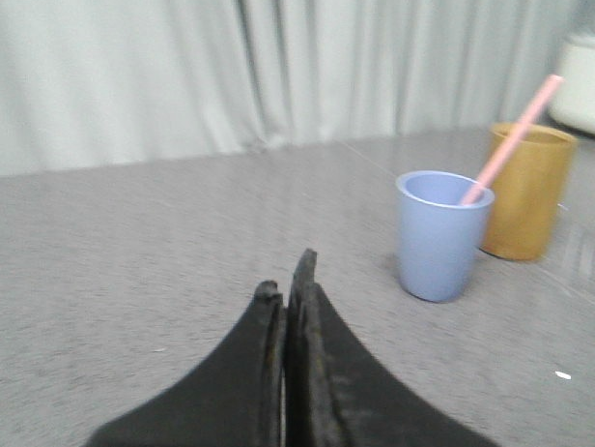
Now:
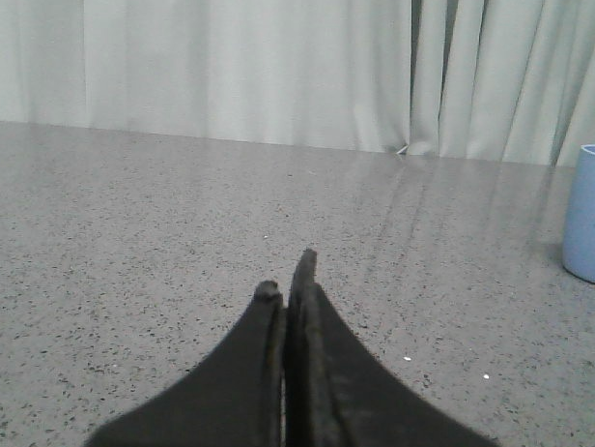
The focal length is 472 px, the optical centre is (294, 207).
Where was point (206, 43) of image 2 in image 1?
[14, 68]
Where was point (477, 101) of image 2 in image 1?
[320, 85]
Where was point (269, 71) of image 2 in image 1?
[99, 87]
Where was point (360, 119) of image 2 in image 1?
[210, 121]
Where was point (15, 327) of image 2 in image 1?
out of view
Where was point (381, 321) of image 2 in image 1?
hidden
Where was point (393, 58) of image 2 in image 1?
[230, 57]
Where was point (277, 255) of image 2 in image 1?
[129, 346]
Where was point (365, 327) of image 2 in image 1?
hidden
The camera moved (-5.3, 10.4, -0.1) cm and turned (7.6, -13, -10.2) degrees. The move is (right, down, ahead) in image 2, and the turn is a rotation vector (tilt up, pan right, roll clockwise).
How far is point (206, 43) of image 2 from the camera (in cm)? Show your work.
In image 1: (14, 68)
Lens distortion: small
Without the rotation = (14, 68) rotated by (-7.6, 13, 10.2) degrees = (169, 111)
Parallax in y = 111 - 43 = 68 px
Pixels from centre = 111 - 207 = -96 px
Depth = (focal length · move down - pixels from centre · move ahead) / parallax = (472 · 10.4 - (-96) · (-0.1)) / 68 = (4908.8 - 9.6) / 68 = 4899.2 / 68 = 72.0 cm
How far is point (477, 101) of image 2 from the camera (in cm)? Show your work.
In image 1: (320, 85)
Lens distortion: small
Without the rotation = (320, 85) rotated by (-7.6, 13, 10.2) degrees = (445, 162)
Parallax in y = 162 - 101 = 61 px
Pixels from centre = 162 - 207 = -45 px
Depth = (focal length · move down - pixels from centre · move ahead) / parallax = (472 · 10.4 - (-45) · (-0.1)) / 61 = (4908.8 - 4.5) / 61 = 4904.3 / 61 = 80.4 cm
